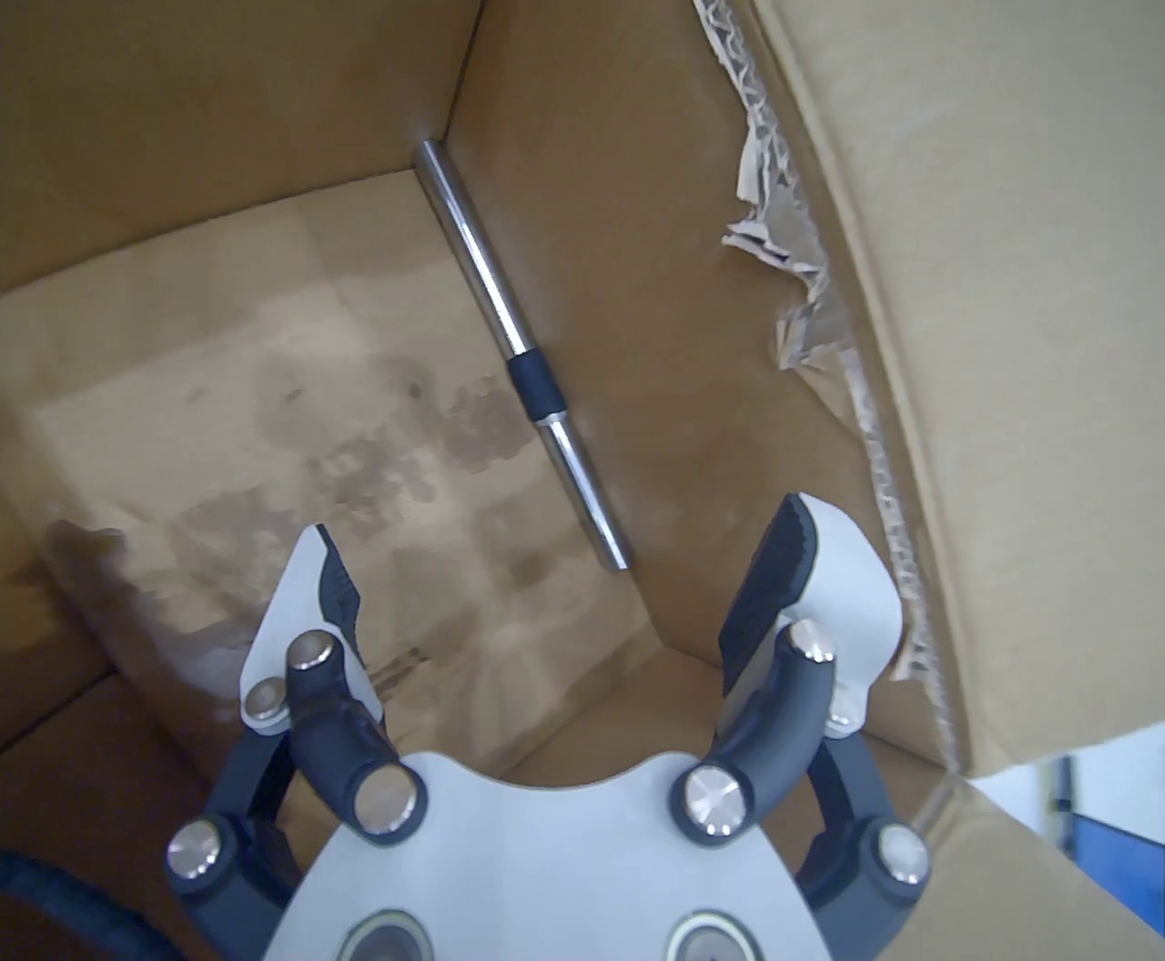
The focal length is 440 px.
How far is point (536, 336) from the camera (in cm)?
22.2
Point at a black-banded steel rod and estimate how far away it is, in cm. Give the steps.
Pixel: (531, 375)
Endpoints: (424, 142), (621, 569)
Size in the image = √((621 − 424)² + (569 − 142)²) = 470 px
Physical size ≈ 23.4 cm
Distance = focal length × physical size / size in the image = 440 × 23.4 / 470 = 21.9 cm
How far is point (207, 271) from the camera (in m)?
0.171
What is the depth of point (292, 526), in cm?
18.5
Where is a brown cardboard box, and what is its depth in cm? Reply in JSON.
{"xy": [204, 391], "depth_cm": 17.2}
